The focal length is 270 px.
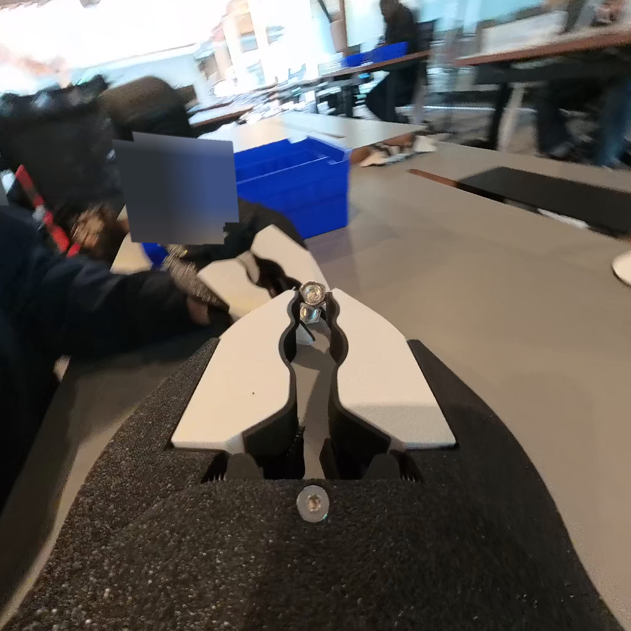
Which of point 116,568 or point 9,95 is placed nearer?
point 116,568

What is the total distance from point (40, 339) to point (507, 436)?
39.3cm

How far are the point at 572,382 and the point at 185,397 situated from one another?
0.237 metres

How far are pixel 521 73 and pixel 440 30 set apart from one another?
4.020 metres

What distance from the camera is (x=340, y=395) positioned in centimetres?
7.3

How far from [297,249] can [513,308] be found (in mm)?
197

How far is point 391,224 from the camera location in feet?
1.309

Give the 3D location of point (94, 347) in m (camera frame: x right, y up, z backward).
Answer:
(-0.235, -0.034, -0.287)

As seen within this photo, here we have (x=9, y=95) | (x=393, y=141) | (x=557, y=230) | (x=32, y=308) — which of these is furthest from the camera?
(x=9, y=95)

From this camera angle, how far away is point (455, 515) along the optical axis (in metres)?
0.047

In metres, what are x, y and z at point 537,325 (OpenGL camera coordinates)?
(0.181, -0.008, -0.224)

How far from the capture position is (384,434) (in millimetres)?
64

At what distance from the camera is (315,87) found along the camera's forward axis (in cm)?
363.6

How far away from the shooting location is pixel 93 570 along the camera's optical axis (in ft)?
0.133

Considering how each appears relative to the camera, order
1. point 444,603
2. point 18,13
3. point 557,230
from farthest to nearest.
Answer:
point 18,13
point 557,230
point 444,603

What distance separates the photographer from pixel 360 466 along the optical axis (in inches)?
6.69

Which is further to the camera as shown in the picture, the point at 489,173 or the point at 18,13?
the point at 18,13

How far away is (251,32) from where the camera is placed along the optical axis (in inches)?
191.25

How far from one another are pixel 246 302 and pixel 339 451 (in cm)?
11.4

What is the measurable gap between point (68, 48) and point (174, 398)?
274.08 inches

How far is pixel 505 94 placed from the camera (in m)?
1.817

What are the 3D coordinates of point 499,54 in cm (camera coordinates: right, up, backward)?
(95.7, 136.0, -143.0)

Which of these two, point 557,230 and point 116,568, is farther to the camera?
point 557,230
